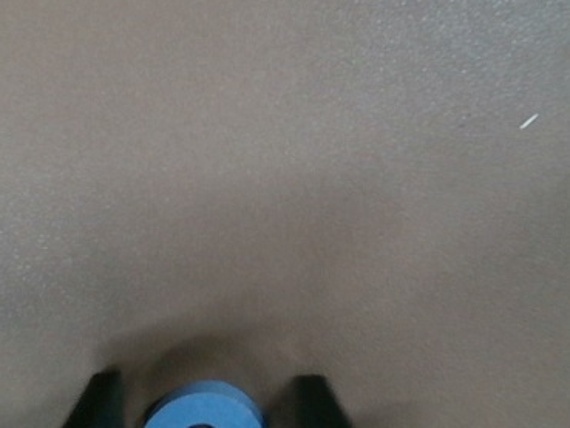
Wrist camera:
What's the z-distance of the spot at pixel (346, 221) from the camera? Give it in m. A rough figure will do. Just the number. 0.15
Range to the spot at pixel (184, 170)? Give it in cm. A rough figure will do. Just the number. 15
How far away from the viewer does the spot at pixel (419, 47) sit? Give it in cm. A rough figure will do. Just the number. 15
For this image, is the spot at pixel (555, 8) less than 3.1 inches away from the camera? no
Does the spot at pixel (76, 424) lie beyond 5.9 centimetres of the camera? yes
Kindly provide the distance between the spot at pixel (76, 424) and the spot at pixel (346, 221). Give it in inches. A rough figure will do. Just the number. 3
